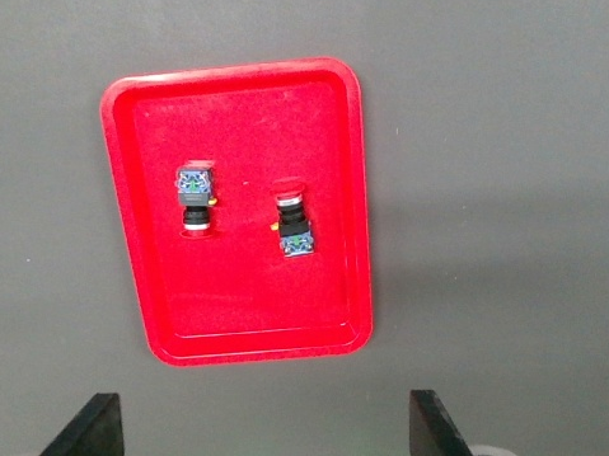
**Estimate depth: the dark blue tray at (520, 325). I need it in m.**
dark blue tray not found

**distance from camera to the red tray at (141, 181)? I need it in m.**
about 0.545 meters

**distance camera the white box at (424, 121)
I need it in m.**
not in this picture

